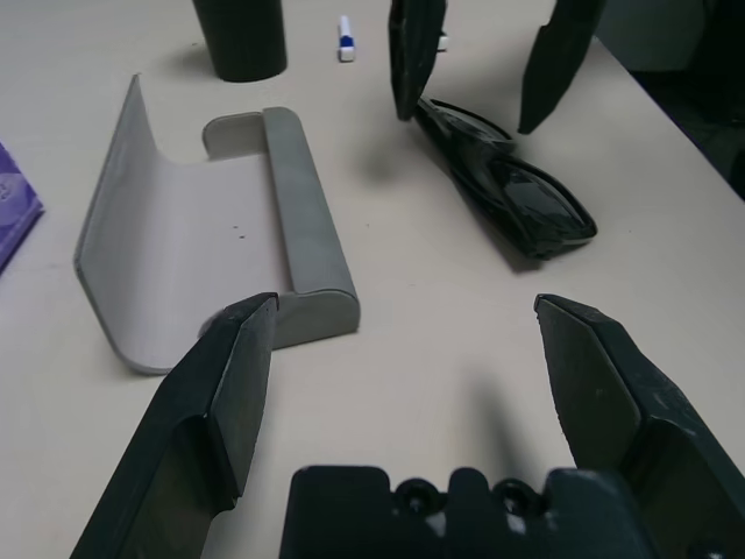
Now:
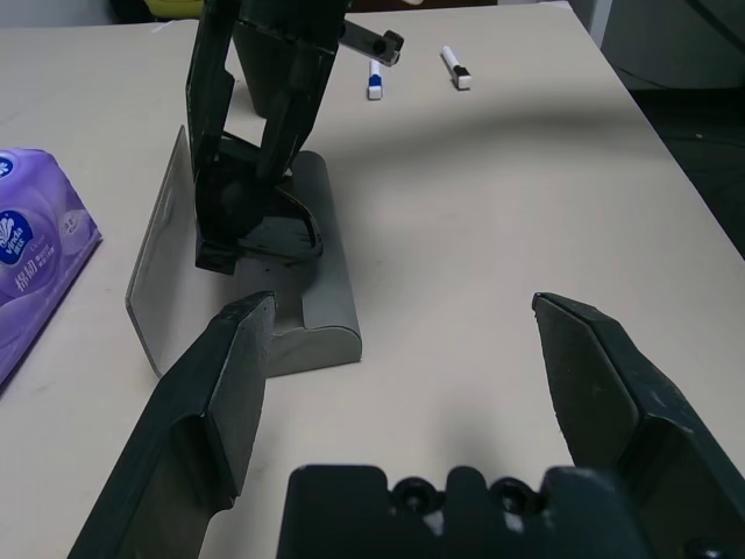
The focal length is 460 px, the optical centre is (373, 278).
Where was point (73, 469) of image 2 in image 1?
[17, 475]
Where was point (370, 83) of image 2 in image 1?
[342, 44]
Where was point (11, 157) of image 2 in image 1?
out of view
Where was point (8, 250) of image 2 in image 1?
out of view
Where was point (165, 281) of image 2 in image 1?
[124, 247]
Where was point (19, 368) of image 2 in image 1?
out of view
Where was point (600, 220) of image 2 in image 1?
[600, 175]
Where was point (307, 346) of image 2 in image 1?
[298, 314]
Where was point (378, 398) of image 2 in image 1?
[383, 370]
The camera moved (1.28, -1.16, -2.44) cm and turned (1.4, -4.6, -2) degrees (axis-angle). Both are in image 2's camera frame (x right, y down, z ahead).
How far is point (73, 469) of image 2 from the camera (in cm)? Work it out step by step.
Match in image 1: (17, 475)
Lens distortion: small
Corrected for the turn = (17, 475) rotated by (-1.4, 4.6, 2) degrees = (63, 465)
Disparity in x = 63 − 73 = -10 px
Pixels from centre = 63 − 373 = -310 px
Depth = (focal length × move right − pixels from centre × move ahead) ÷ disparity = (460 × 1.28 − (-310) × (-2.44)) ÷ (-10) = (588.8 − 756.4) ÷ (-10) = -167.6 ÷ (-10) = 16.8 cm
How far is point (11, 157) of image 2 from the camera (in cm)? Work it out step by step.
Match in image 1: out of view, so can't triangulate
Depth ≈ 22.7 cm
